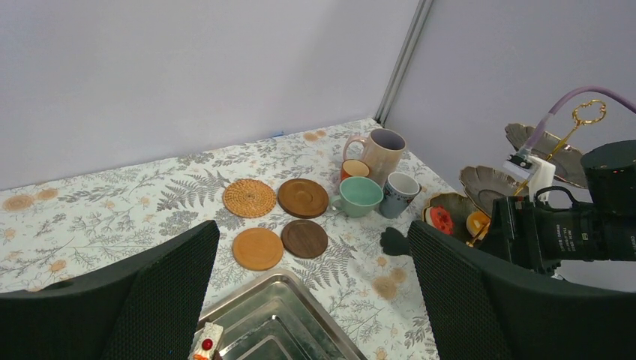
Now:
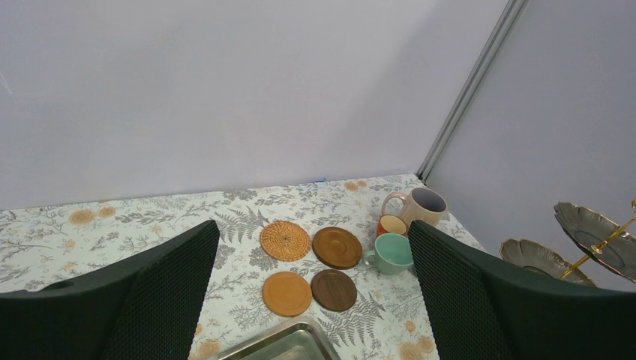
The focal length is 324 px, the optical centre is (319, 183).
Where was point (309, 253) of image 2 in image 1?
[275, 207]
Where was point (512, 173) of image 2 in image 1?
[465, 105]
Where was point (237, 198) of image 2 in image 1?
[193, 162]
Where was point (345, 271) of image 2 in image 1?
[314, 220]
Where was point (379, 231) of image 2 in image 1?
[343, 176]
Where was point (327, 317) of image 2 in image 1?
[301, 265]
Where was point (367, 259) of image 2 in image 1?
[333, 204]
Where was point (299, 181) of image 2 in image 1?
[256, 138]
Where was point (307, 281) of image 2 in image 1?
[277, 234]
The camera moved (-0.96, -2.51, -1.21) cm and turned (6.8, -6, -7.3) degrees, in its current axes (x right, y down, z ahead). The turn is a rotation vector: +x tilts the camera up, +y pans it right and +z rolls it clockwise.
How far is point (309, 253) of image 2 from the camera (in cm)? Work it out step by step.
In image 1: (275, 207)
Lens distortion: small
With the camera's turn undone = (275, 207) rotated by (-6.8, 6, 7.3) degrees = (304, 242)
Shift in y = 242 - 253 = -11 px
Pixels from centre = 242 - 183 = 59 px
Depth = (focal length * move down - pixels from centre * move ahead) / shift = (324 * (-2.51) - 59 * (-1.21)) / (-11) = (-813.24 - (-71.39)) / (-11) = -741.85 / (-11) = 67.4 cm
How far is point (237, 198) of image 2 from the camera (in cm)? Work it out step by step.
In image 1: (193, 162)
Lens distortion: small
With the camera's turn undone = (193, 162) rotated by (-6.8, 6, 7.3) degrees = (232, 187)
Shift in y = 187 - 198 = -11 px
Pixels from centre = 187 - 183 = 4 px
Depth = (focal length * move down - pixels from centre * move ahead) / shift = (324 * (-2.51) - 4 * (-1.21)) / (-11) = (-813.24 - (-4.84)) / (-11) = -808.4 / (-11) = 73.5 cm
